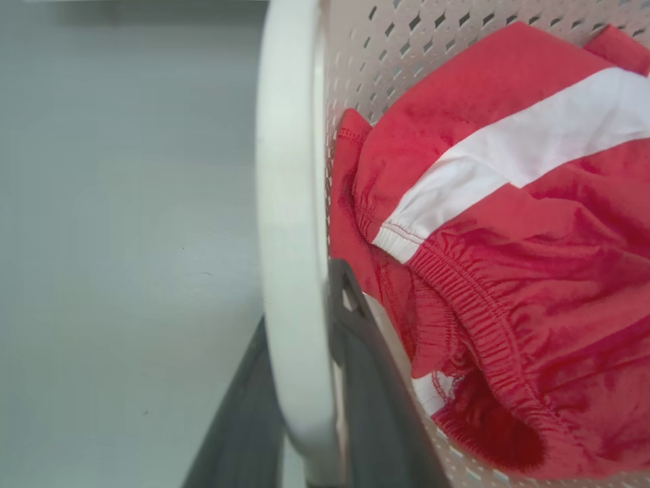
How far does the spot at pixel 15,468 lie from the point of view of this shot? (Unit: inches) 7.5 inches.
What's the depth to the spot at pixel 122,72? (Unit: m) 0.230 meters.
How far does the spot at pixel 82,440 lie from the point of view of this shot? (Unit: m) 0.198 meters.
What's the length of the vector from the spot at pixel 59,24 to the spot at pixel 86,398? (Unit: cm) 26.2 centimeters.
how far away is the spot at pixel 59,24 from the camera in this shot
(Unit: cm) 22.7 centimeters.
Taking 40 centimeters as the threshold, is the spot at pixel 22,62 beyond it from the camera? Nope.
